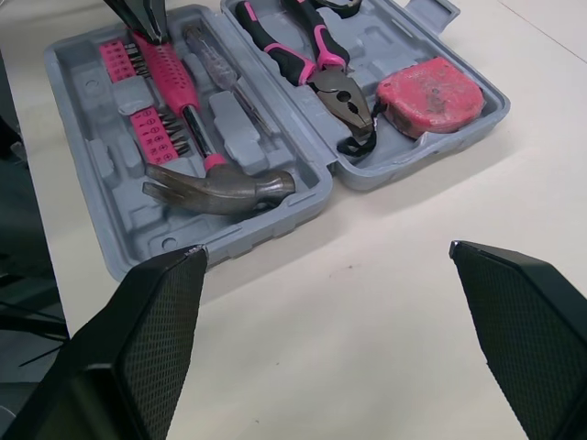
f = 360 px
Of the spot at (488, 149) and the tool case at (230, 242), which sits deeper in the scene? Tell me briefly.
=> The spot at (488, 149), I'd say.
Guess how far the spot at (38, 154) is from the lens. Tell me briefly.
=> I'd estimate 8.9 in.
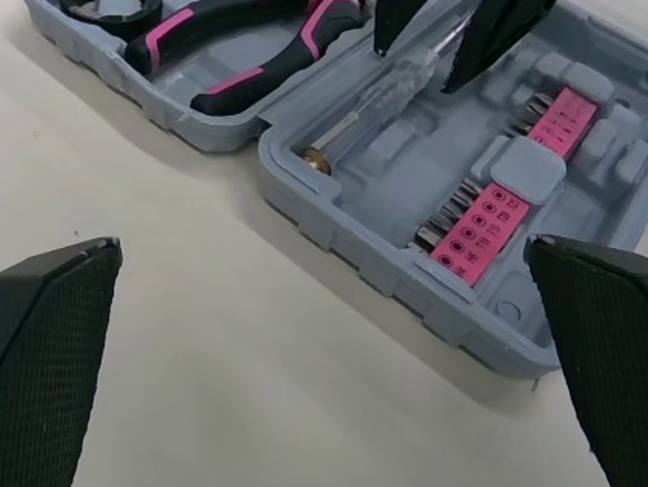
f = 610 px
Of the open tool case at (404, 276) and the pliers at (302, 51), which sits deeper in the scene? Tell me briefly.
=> The pliers, I'd say.
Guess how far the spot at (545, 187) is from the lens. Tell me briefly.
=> I'd estimate 8.5 in.
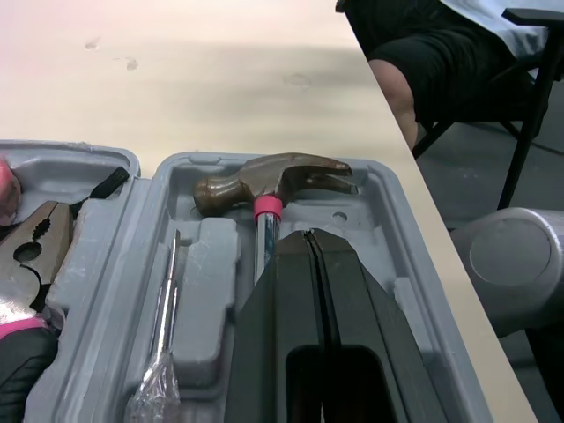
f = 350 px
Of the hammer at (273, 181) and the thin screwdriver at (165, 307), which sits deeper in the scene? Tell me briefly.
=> The hammer, I'd say.
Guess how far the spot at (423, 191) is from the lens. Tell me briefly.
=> I'd estimate 7.2 in.
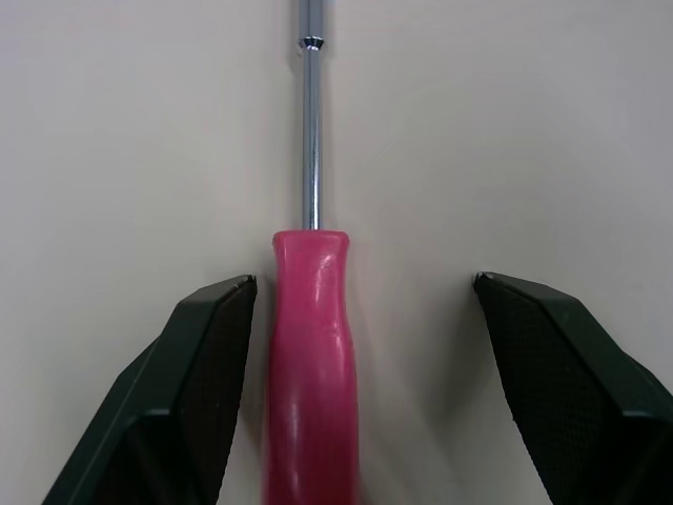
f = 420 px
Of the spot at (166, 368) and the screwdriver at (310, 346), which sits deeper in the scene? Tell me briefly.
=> The screwdriver at (310, 346), I'd say.
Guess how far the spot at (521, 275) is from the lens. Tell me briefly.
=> I'd estimate 3.8 in.
